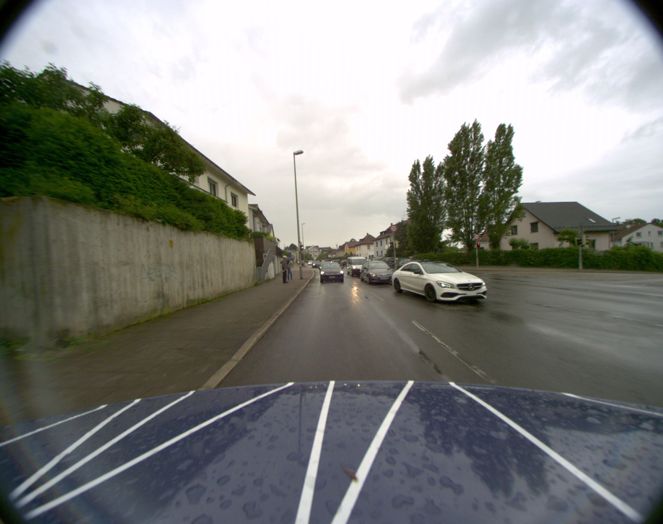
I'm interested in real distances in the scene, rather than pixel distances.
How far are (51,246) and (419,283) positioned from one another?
372 inches

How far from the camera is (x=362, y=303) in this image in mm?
9023

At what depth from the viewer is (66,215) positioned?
4.31 metres

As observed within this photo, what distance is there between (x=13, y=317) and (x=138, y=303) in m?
1.88

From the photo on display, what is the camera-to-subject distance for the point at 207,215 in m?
10.2

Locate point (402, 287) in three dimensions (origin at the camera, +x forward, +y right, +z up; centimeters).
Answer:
(1007, 303, -101)

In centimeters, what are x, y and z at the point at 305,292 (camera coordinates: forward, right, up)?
(1225, -146, -148)

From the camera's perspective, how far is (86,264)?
4587 mm

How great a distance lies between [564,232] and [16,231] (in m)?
37.2

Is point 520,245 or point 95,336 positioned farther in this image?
point 520,245

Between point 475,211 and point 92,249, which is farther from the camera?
point 475,211

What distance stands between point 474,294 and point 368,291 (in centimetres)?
566

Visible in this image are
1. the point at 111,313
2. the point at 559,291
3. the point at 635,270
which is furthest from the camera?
the point at 635,270

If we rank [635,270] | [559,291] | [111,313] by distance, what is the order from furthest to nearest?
[635,270] > [559,291] > [111,313]

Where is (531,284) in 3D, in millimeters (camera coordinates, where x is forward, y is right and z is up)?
(12363, 10564, -1074)

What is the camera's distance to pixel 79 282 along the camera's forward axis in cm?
445

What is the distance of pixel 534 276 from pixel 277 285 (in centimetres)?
1752

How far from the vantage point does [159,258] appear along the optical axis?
6.59 m

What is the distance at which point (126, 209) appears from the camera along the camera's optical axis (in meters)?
5.91

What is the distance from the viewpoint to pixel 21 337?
401cm

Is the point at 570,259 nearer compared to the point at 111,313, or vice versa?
the point at 111,313

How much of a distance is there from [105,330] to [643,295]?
16.8 metres

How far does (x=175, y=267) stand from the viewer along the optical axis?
724 centimetres
